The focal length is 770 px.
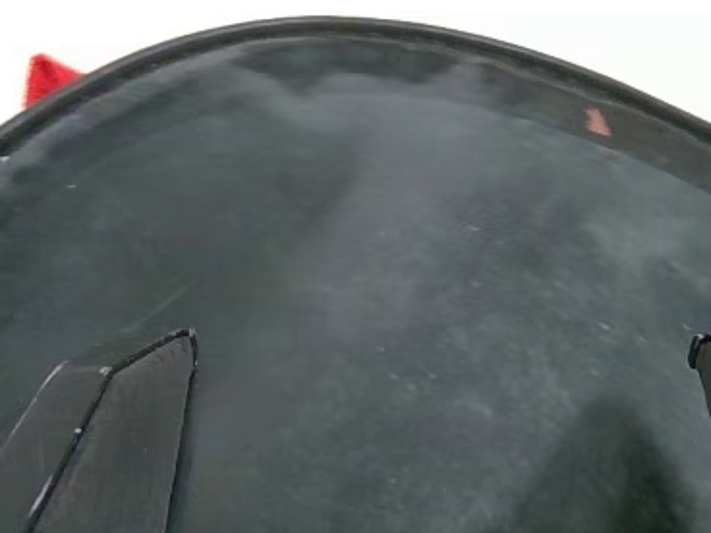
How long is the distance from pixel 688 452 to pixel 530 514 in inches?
1.16

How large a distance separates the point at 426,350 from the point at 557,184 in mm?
58

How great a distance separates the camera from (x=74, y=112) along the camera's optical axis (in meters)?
0.133

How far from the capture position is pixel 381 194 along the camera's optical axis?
0.473 feet

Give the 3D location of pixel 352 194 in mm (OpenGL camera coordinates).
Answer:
(0, 13, -142)

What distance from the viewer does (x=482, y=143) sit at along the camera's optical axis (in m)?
0.162

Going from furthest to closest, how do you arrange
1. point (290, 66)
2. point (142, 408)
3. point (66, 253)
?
point (290, 66) > point (66, 253) > point (142, 408)

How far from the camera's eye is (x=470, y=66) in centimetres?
17.9

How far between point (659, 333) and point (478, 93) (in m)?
0.070

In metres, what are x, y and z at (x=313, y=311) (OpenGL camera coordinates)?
(-0.007, -0.007, -0.122)

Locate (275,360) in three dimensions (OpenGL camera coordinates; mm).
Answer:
(-12, -14, -114)

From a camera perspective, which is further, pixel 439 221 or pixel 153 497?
pixel 439 221

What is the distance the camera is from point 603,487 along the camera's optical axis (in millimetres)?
109

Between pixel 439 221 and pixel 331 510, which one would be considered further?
pixel 439 221

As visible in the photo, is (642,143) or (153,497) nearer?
(153,497)

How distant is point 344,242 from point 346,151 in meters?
0.024

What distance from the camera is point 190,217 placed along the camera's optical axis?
130 millimetres

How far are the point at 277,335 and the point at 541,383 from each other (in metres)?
0.043

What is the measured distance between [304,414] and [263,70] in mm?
78

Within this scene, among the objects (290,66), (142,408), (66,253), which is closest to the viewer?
(142,408)

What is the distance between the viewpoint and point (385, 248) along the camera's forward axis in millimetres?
135

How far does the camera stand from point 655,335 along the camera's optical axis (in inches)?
5.26

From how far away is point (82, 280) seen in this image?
11.7 centimetres
